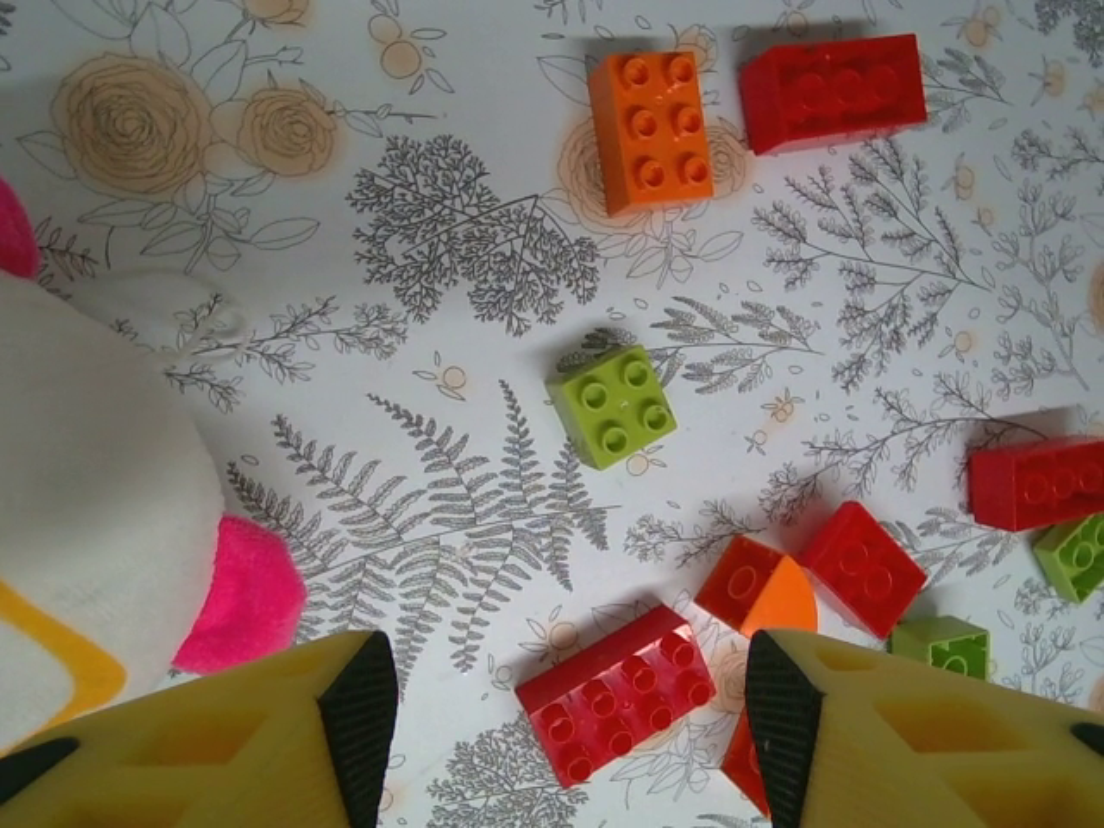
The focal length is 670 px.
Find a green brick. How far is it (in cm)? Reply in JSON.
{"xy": [944, 642], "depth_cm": 26.5}
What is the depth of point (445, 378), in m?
0.22
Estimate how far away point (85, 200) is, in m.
0.19
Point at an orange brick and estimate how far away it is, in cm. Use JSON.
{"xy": [646, 99], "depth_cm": 21.7}
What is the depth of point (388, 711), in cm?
9.2
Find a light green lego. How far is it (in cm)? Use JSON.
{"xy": [611, 404], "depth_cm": 22.0}
